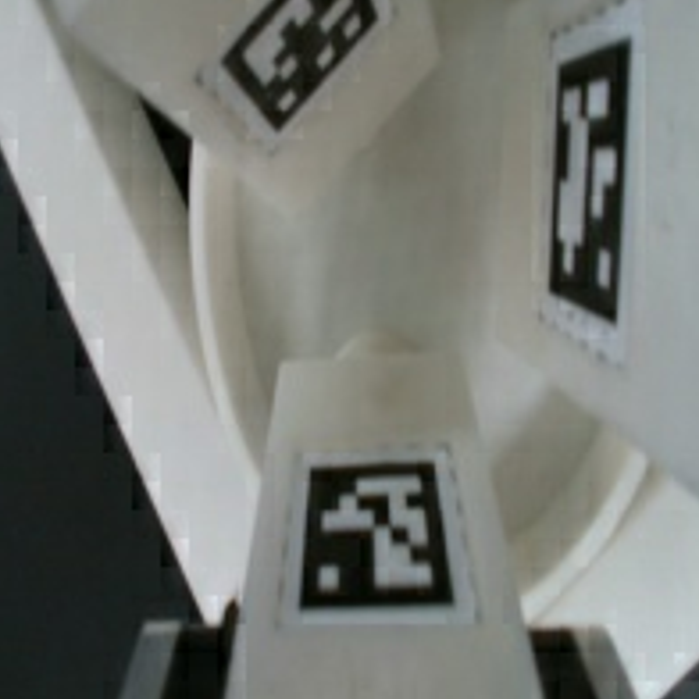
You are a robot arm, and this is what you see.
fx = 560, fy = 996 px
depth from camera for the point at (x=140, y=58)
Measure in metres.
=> 0.064
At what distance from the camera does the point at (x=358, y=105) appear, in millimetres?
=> 105
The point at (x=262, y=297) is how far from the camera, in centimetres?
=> 13.9
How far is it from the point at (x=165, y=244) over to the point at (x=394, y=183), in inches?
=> 2.1
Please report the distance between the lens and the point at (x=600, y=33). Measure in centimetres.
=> 7.7
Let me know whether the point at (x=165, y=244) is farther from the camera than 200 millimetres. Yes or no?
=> No
